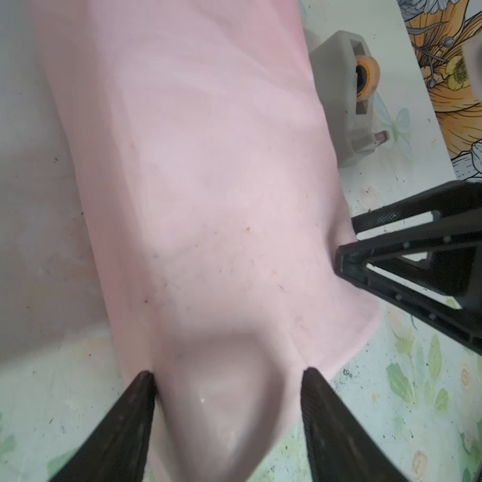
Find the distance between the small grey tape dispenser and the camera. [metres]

0.268

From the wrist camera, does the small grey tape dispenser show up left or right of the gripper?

right

